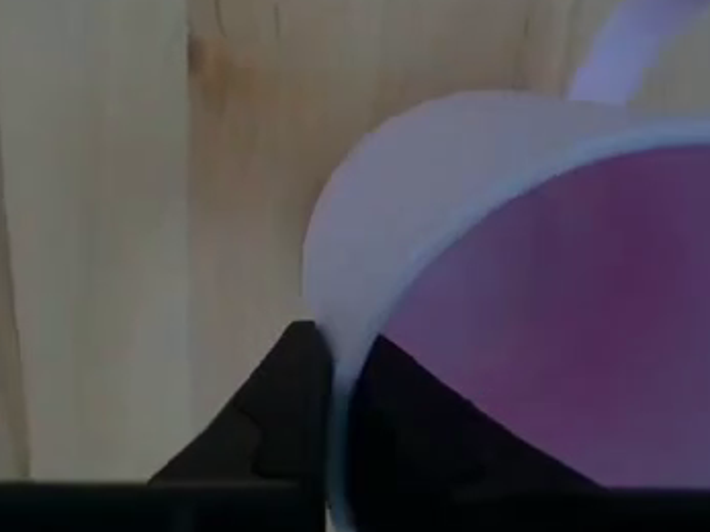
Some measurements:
So how far away from us is point <377, 50> in this picture, in inches? No need to be exact. Number only.
=> 7
From where this photo was taken, how far away is point <131, 422>, in inches? No need to be exact. Number only.
=> 7
How far off is point <657, 391> from point <408, 113>, in inches? No need to be exact. Number only.
=> 3
How far away from the viewer does point <23, 350> sit, in inches? No need to be exact. Number only.
=> 7
how about point <469, 21>, is it farther than 4 in from the camera
Reply YES or NO.
=> YES
what is distance of point <657, 391> to the camera
In inches, please. No need to be exact. Number only.
=> 5
Find the depth of point <91, 318>. In inches, please. No need to be exact. Number only.
=> 7
Is point <408, 113> less than 10 in out from the lens? Reply YES or NO.
=> YES
